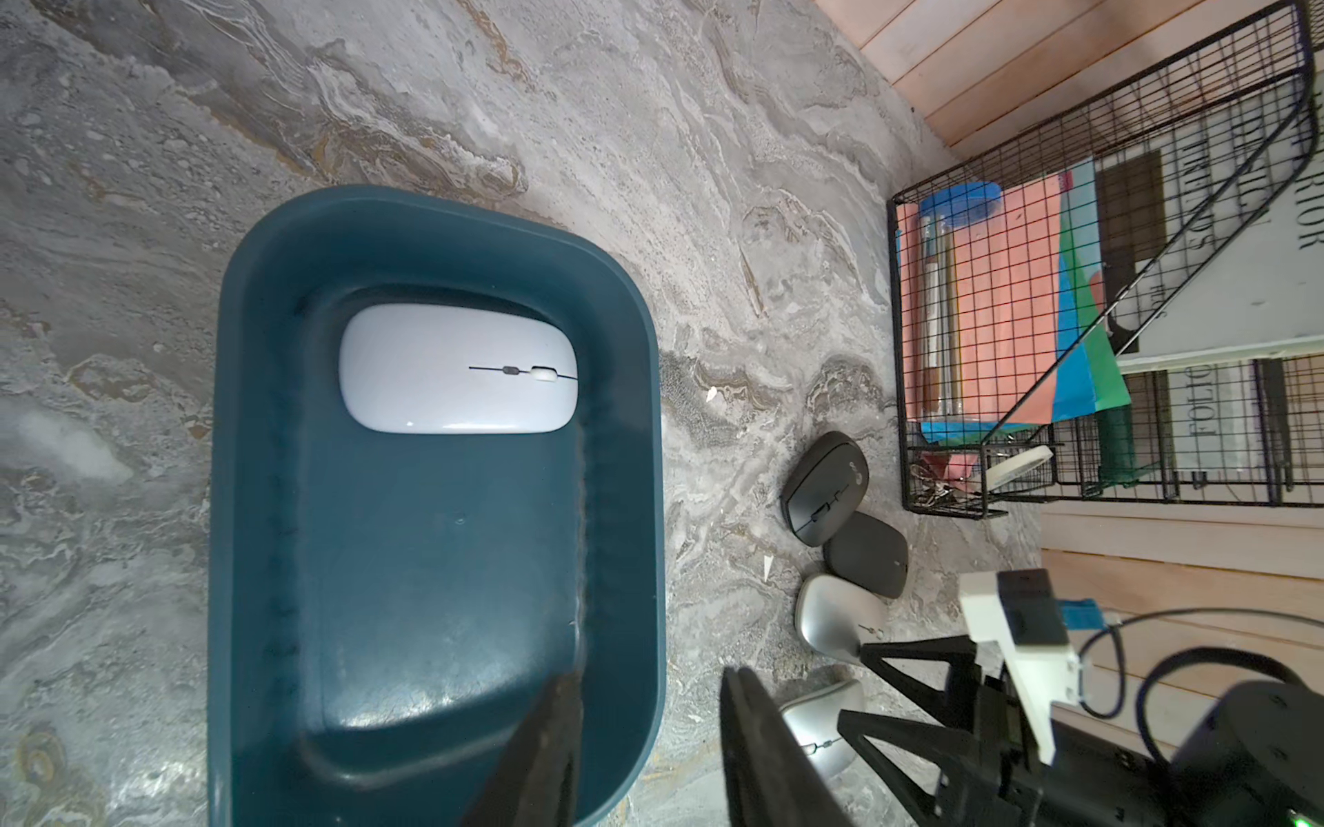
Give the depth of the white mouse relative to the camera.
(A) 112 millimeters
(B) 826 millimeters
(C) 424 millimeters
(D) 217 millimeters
D
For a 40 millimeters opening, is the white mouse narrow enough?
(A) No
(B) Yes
A
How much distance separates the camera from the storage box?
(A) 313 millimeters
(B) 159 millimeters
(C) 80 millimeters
B
